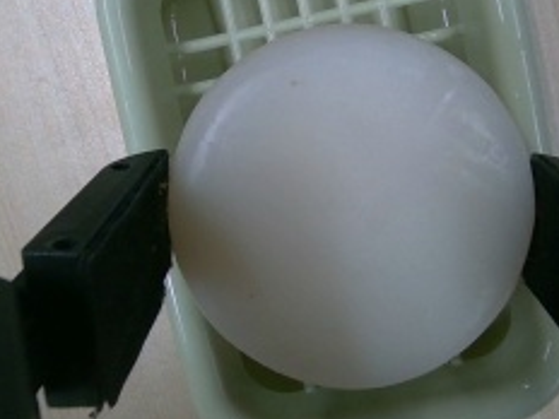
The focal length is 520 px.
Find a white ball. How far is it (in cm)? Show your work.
Position in the image: (352, 198)
Opposite edges: (351, 27), (351, 386)
Span in the image = 386 - 27 = 359 px
Actual span ≈ 5.4 cm
Distance from the camera = focal length · actual span / span in the image = 520 · 5.4 / 359 = 7.8 cm
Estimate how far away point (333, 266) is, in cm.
7.6
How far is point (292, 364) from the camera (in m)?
0.079
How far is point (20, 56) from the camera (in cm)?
14.1
